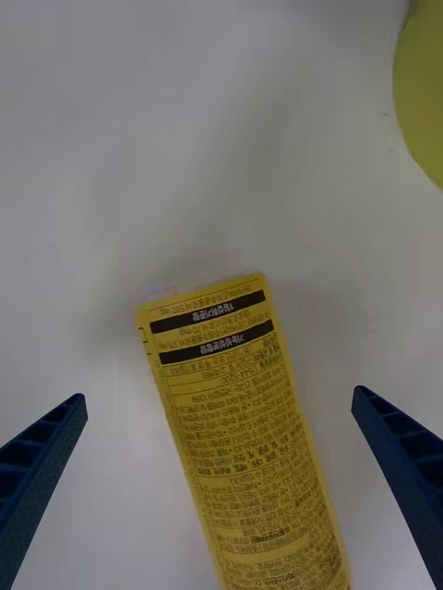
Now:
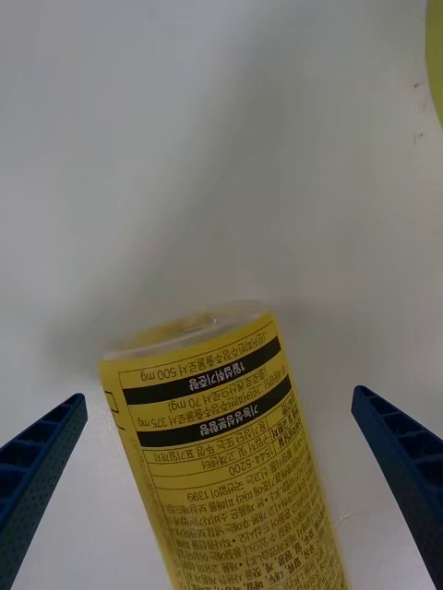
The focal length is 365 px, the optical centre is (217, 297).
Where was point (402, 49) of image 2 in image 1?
[375, 87]
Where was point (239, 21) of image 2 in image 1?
[254, 64]
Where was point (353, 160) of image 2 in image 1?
[339, 168]
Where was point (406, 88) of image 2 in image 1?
[379, 116]
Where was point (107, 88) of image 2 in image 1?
[154, 109]
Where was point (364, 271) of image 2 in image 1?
[348, 253]
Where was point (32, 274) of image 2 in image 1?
[90, 248]
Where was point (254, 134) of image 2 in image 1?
[264, 146]
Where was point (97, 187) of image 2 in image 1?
[143, 183]
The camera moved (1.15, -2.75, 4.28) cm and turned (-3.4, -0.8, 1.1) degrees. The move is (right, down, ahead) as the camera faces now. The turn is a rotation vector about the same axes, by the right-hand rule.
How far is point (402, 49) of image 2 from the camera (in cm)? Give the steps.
Match in image 1: (375, 87)
Lens distortion: too large to triangulate
Depth ≈ 15.2 cm
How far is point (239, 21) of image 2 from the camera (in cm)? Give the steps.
Match in image 1: (254, 64)
Lens distortion: too large to triangulate
Depth ≈ 14.9 cm
